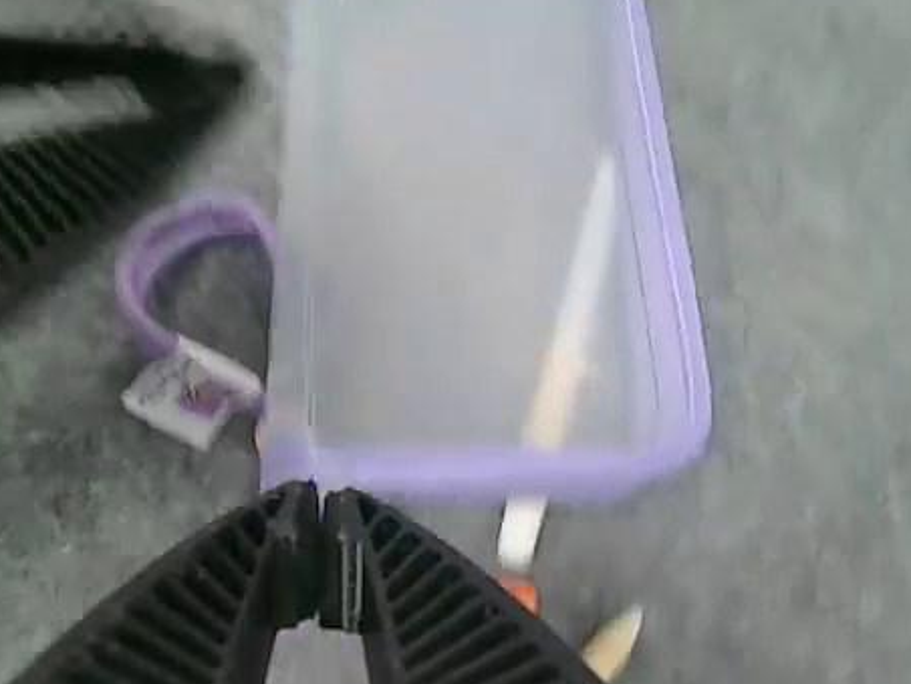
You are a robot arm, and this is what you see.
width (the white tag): 29 mm
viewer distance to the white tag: 275 mm
